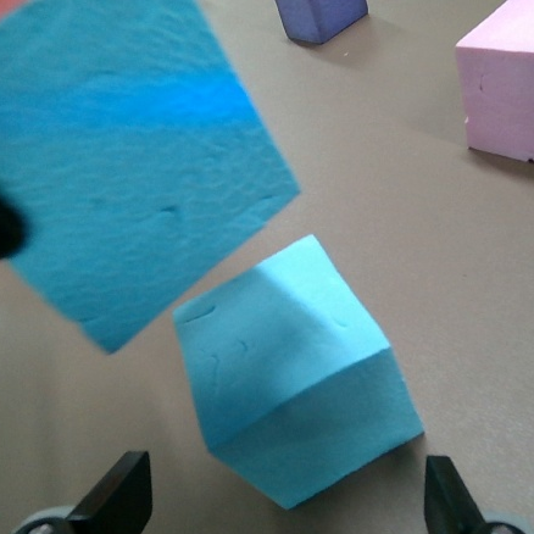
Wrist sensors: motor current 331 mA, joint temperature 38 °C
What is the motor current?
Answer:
The motor current is 331 mA.
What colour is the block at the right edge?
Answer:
The block at the right edge is pink.
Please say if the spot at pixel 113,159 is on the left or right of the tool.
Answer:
Left
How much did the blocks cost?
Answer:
Can't tell from the photo.
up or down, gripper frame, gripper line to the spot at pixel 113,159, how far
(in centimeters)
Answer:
Up 9.7cm
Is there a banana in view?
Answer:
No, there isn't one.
